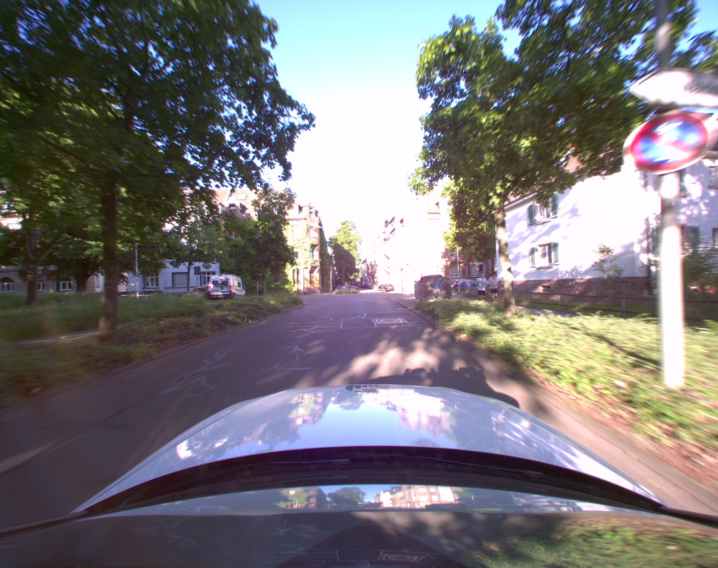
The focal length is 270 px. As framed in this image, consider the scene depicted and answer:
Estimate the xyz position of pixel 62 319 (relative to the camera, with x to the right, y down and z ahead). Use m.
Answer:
(-10.22, 1.25, 9.10)

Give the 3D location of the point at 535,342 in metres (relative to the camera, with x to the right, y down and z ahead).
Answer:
(2.82, 0.97, 4.41)

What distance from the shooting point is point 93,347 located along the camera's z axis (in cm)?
507

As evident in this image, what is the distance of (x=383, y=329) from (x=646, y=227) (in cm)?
1287

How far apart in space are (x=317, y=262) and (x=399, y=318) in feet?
105

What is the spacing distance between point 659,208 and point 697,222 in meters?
2.03

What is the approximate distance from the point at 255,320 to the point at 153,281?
42.1m

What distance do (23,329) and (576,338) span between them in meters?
13.9

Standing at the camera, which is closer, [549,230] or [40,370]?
[40,370]

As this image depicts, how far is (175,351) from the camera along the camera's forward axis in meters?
6.50

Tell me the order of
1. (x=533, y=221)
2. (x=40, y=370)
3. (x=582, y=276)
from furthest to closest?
(x=533, y=221) → (x=582, y=276) → (x=40, y=370)

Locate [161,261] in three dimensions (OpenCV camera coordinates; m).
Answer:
(-18.34, -1.89, 24.36)

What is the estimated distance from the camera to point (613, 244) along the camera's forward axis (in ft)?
41.9

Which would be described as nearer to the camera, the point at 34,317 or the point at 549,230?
the point at 34,317

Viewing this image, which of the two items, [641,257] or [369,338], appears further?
[641,257]

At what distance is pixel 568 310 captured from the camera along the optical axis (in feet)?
33.5

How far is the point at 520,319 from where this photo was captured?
600 cm

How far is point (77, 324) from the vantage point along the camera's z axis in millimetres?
9319

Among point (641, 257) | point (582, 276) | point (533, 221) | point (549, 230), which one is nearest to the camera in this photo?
point (641, 257)

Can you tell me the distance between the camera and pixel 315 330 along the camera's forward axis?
9.02 metres

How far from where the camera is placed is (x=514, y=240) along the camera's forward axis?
1962 cm

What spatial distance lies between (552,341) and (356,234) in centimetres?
6123

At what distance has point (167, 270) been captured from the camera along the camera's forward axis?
3860 centimetres
